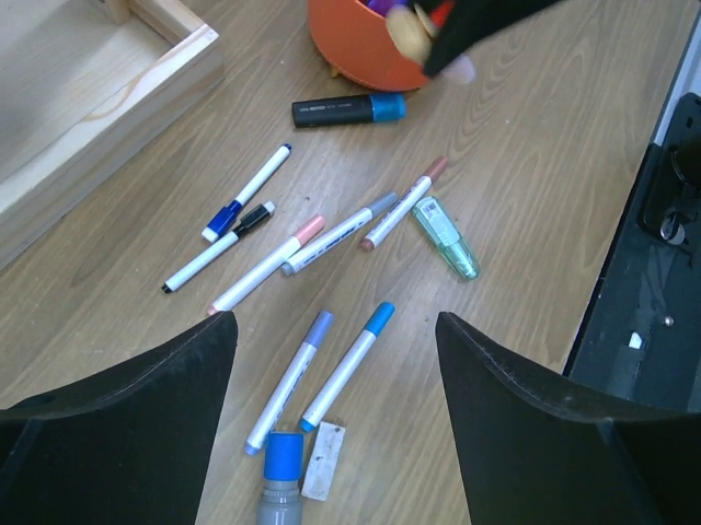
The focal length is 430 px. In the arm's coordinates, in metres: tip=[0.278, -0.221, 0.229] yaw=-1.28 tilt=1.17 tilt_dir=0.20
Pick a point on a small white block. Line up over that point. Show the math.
Small white block: at (322, 476)
Going straight down, the gripper lands at: (296, 361)
Offset right in the image: about 0.022 m
Offset up in the image: about -0.085 m
Image right, in the arm's axes = (cos(yaw), sin(yaw)) = (cos(-1.28), sin(-1.28)) = (0.287, -0.958)
Image up, in the arm's axes = (-sin(yaw), cos(yaw)) = (0.958, 0.287)
Move = offset right * image right + offset up * image up = 0.022 * (0.287, -0.958) + (-0.085) * (0.958, 0.287) = (-0.075, -0.045) m
Goal = tip + move = (0.278, -0.221) + (-0.075, -0.045) = (0.203, -0.266) m
Distance to move = sqrt((-0.075)^2 + (-0.045)^2) = 0.087 m
Lined up before moving (within 0.02 m)? 0.087 >= 0.02, so no
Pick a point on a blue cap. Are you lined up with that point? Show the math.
Blue cap: at (284, 456)
Going straight down, the gripper lands at: (296, 361)
Offset right in the image: about -0.009 m
Offset up in the image: about -0.067 m
Image right, in the arm's axes = (cos(yaw), sin(yaw)) = (cos(-1.28), sin(-1.28)) = (0.287, -0.958)
Image up, in the arm's axes = (-sin(yaw), cos(yaw)) = (0.958, 0.287)
Move = offset right * image right + offset up * image up = -0.009 * (0.287, -0.958) + (-0.067) * (0.958, 0.287) = (-0.067, -0.011) m
Goal = tip + move = (0.278, -0.221) + (-0.067, -0.011) = (0.211, -0.232) m
Distance to move = sqrt((-0.067)^2 + (-0.011)^2) = 0.068 m
Lined up (within 0.02 m)? 0.068 >= 0.02, so no
